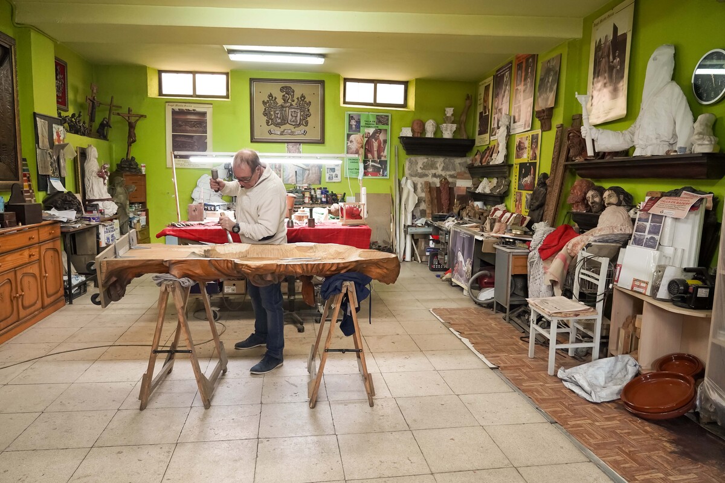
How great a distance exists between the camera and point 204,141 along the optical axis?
304 inches

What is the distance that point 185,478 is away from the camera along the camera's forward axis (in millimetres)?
2361

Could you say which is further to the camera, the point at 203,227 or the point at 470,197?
the point at 470,197

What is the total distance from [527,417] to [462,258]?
3.28 meters

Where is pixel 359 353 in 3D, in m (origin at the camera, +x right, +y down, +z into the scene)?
(-0.02, 0.75, 3.19)

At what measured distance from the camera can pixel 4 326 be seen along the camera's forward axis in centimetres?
413

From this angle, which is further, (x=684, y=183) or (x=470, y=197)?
(x=470, y=197)

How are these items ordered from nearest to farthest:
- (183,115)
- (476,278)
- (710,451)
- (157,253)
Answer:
(710,451) < (157,253) < (476,278) < (183,115)

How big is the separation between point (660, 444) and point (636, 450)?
7.2 inches

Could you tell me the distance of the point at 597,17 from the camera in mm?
4684

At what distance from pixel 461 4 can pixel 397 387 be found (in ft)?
12.0

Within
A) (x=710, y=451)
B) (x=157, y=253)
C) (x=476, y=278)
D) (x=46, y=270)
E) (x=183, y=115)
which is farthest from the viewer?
(x=183, y=115)

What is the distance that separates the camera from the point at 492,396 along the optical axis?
3.29 meters

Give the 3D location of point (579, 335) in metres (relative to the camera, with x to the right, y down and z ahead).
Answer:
(1.94, 0.84, 4.25)

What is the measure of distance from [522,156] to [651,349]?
10.9 ft

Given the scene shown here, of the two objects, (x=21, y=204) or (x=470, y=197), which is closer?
(x=21, y=204)

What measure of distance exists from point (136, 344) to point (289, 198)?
245 cm

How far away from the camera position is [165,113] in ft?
24.9

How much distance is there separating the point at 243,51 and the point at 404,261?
416cm

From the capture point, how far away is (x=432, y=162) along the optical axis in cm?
816

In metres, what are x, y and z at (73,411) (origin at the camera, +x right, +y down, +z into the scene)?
(-1.81, 1.07, 2.99)

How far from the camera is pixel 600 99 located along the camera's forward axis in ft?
15.0

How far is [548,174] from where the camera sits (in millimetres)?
5367
